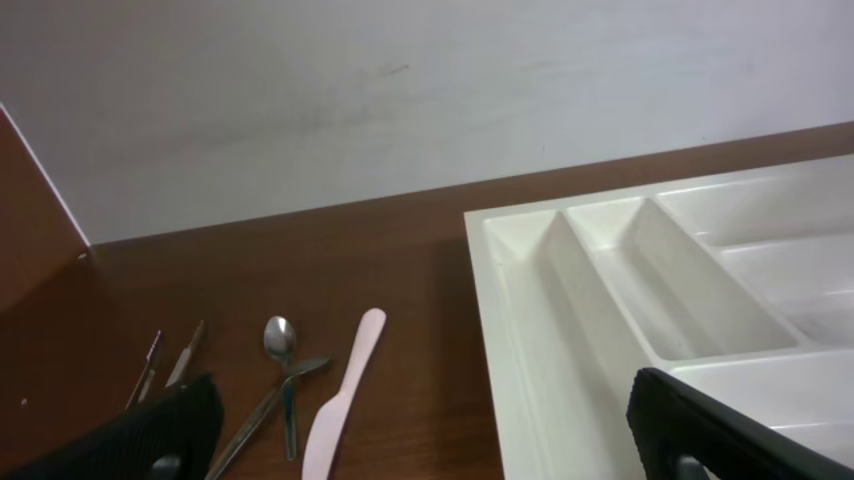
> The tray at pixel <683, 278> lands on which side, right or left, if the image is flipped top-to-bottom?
Right
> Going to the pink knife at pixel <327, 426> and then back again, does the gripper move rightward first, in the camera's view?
No
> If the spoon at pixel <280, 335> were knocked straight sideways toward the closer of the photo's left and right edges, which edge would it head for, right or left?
Left
